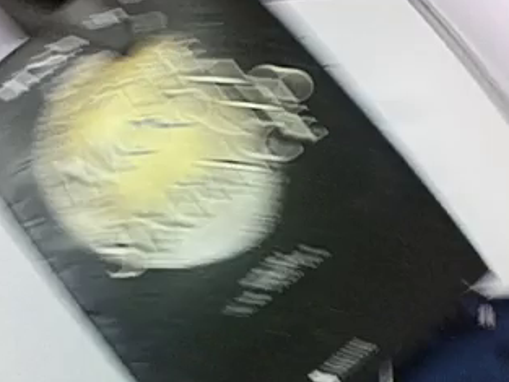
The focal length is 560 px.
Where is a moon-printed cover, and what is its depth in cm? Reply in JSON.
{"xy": [251, 246], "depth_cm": 21.4}
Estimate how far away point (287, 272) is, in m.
0.214
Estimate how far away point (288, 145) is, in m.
0.212
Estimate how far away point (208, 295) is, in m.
0.216
